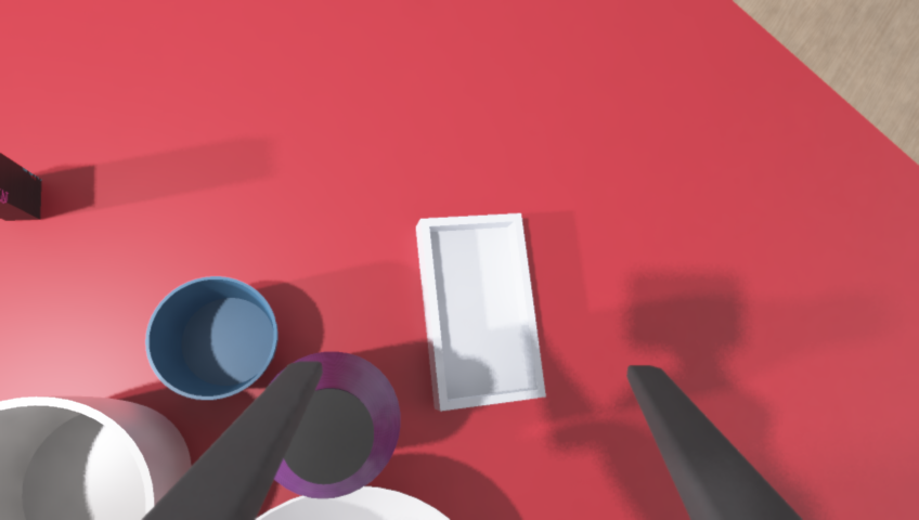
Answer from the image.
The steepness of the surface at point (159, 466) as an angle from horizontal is 89°.
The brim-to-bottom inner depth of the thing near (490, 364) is 1.6 cm.
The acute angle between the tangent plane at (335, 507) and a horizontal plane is 59°.
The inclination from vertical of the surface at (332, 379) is 28°.
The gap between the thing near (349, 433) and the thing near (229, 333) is 1.1 cm.
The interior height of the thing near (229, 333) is 4.3 cm.
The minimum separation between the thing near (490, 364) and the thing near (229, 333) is 8.6 cm.
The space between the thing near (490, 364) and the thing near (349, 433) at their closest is 3.2 cm.
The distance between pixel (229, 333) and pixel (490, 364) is 15.6 cm.
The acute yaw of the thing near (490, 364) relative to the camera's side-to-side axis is 83°.
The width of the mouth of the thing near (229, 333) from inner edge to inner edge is 5.8 cm.
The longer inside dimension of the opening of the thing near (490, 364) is 10.5 cm.
